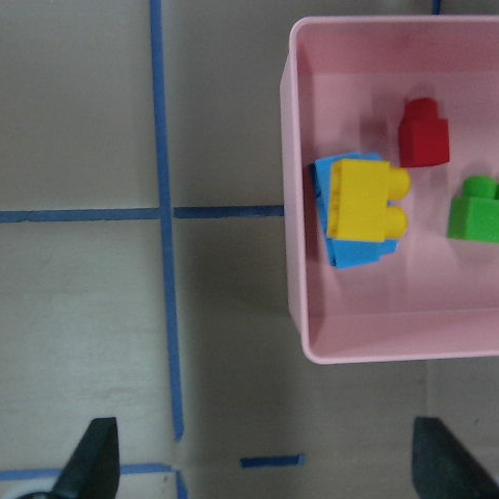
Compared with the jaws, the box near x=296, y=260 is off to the right.
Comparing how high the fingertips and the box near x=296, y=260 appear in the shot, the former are lower.
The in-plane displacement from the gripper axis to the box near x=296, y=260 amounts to 0.03m right and 0.03m up.
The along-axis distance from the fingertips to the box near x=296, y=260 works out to 0.20m.
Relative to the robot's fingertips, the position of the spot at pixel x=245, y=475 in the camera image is lower.
